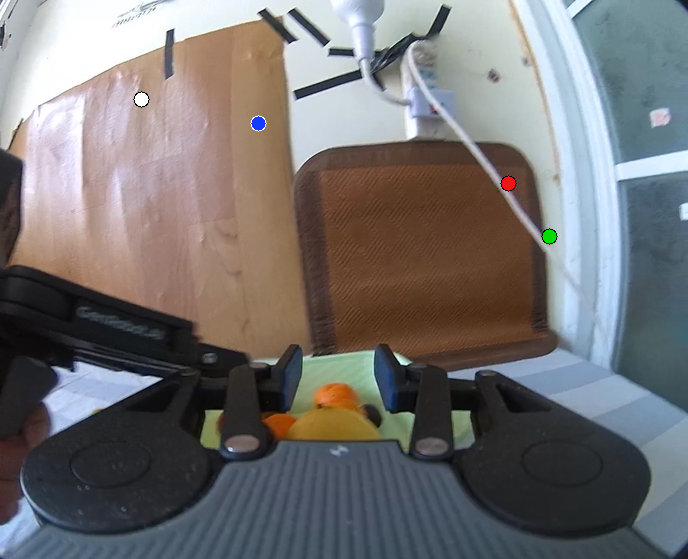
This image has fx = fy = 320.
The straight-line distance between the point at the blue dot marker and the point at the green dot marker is 49.4 cm.
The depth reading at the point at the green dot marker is 44.2 cm.
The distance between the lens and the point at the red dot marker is 41.9 cm.
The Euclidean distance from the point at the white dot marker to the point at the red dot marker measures 63.1 cm.
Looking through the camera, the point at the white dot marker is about 43.2 cm away.
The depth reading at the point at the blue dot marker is 43.5 cm.
